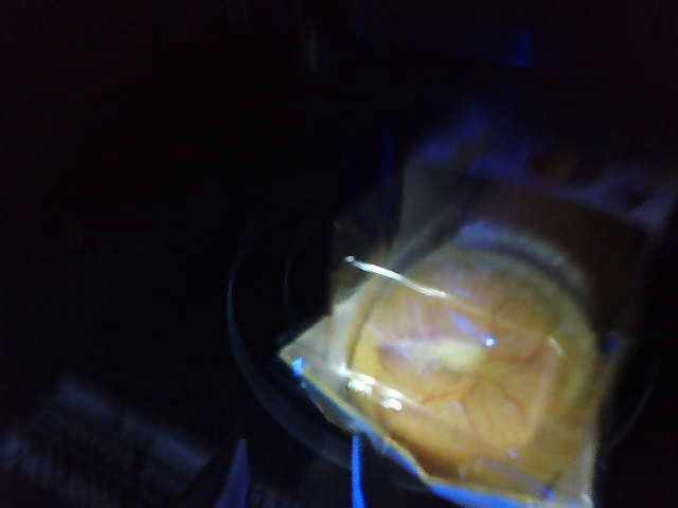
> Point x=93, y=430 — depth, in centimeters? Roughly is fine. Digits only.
14
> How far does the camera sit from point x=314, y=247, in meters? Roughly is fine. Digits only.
0.20
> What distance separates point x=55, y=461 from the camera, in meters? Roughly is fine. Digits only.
0.14
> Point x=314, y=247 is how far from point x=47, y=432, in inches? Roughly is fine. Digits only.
4
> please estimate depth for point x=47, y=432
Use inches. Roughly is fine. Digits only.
6
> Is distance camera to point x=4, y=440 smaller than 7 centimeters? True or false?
false
